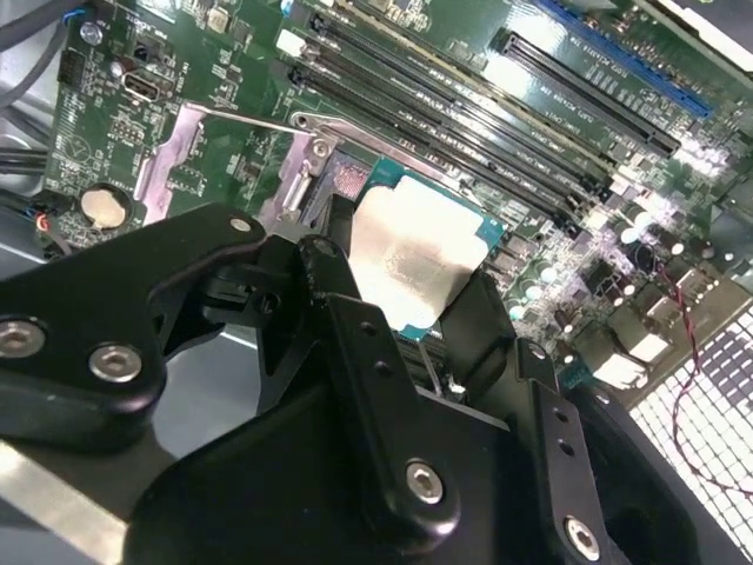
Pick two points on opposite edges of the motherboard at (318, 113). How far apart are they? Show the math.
Actual size ≈ 29.7 cm
Edges: (63, 51), (713, 210)
Apparent size = √((713 − 63)² + (210 − 51)²) = 669 px
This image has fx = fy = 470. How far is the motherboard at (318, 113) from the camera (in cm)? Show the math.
Distance from the camera = focal length × actual size / apparent size = 470 × 29.7 / 669 = 20.9 cm
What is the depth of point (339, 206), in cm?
14.0
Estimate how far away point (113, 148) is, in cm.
20.8
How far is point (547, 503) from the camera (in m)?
0.071
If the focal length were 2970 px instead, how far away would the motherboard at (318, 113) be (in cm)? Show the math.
Distance from the camera = focal length × actual size / apparent size = 2970 × 29.7 / 669 = 131.9 cm
